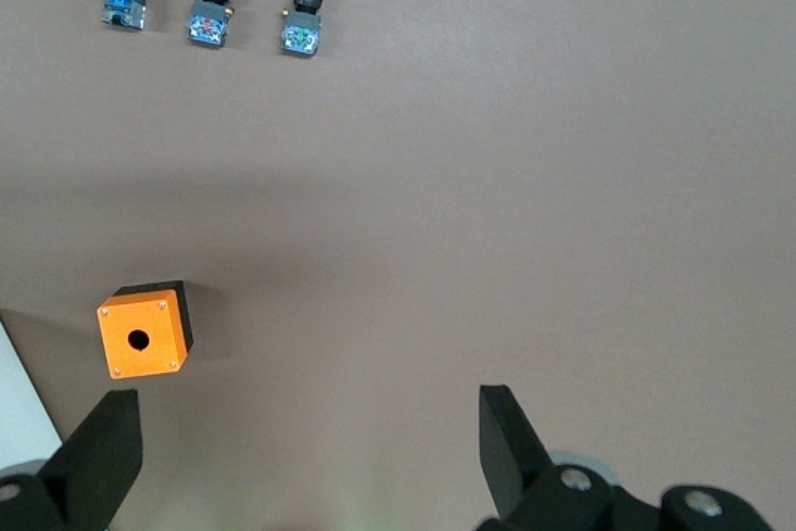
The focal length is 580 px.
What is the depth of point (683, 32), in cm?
60.8
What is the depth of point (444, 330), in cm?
65.7
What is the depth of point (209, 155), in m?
0.616
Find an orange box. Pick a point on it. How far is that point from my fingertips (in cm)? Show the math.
Where the fingertips would meet: pixel (309, 397), depth ≈ 16.4 cm
Orange box: pixel (143, 319), depth ≈ 58.0 cm
Forward = object depth − fingertip depth = 58.0 − 16.4 = 41.6 cm
Right of the fingertips ≈ -19.5 cm
Down from the fingertips ≈ 7.4 cm
Distance = √(forward² + right² + down²) = √(41.6² + (-19.5)² + 7.4²) = 46.5 cm
